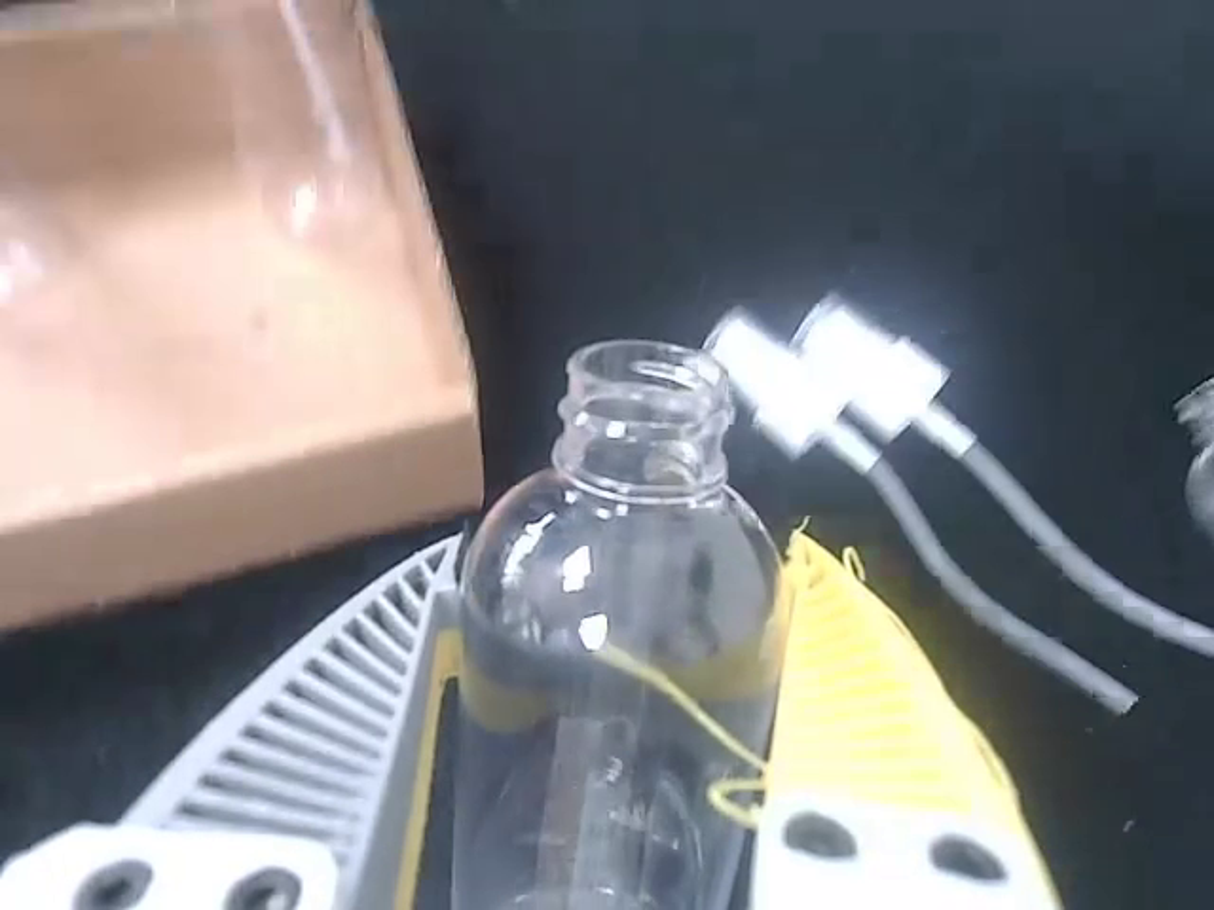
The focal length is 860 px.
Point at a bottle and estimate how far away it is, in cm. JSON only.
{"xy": [621, 558], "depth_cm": 10.4}
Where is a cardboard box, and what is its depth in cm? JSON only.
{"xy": [238, 389], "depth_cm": 26.4}
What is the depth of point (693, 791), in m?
0.106
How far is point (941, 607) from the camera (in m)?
0.237
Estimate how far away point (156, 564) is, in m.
0.197
